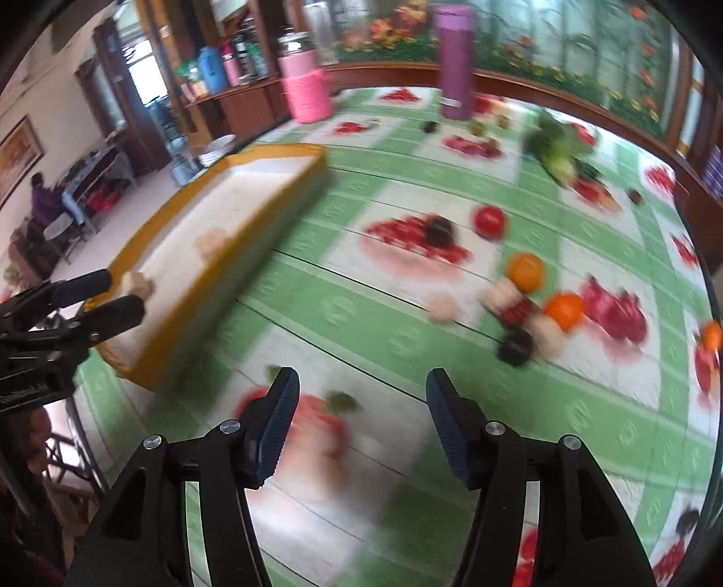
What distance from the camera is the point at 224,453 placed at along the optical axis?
0.206 feet

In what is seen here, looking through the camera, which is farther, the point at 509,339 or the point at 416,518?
the point at 509,339

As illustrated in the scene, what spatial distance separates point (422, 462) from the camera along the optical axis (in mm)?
137

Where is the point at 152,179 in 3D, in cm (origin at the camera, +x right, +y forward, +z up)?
(-256.6, 248.6, 151.1)

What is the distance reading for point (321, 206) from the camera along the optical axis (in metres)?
0.274

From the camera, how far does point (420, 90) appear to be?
0.450 m

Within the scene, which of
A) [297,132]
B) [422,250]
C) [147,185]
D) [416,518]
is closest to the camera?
[416,518]

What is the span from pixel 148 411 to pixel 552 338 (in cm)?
30.2

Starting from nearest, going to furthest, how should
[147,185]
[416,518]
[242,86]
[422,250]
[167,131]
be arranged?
[416,518] < [422,250] < [242,86] < [147,185] < [167,131]

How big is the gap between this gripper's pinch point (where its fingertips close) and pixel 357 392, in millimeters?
42

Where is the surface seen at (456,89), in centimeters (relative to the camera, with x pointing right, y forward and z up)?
(15.9, 33.5, 34.7)

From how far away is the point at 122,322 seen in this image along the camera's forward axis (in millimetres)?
109

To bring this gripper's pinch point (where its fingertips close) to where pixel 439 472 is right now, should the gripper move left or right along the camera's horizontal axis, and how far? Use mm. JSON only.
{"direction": "right", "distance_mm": 45}

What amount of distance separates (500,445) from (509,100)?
572mm

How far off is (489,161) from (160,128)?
4.281 meters

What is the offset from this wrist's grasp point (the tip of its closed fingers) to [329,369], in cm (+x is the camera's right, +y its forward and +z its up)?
(-2.1, 4.8, -0.8)

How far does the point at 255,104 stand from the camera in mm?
1164

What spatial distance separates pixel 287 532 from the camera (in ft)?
0.391

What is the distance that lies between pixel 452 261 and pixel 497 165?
7.29 inches

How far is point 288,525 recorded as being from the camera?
12.2cm

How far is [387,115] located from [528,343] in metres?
0.446

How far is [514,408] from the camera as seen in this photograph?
0.476 feet

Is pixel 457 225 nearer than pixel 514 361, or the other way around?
pixel 514 361

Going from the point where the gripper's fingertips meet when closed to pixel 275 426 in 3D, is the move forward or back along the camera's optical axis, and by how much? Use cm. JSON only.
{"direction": "back", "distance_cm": 4.5}

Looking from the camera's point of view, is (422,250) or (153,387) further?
(422,250)

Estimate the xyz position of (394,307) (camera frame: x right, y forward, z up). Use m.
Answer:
(0.025, 0.197, -0.004)

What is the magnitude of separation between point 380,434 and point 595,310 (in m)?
0.198
